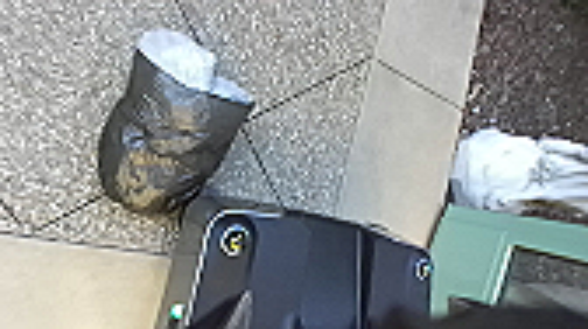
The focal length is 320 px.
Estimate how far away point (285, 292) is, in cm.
62.6
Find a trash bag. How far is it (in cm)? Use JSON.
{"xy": [183, 110], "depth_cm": 62.9}
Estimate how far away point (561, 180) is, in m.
1.20
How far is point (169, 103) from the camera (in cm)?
62.3
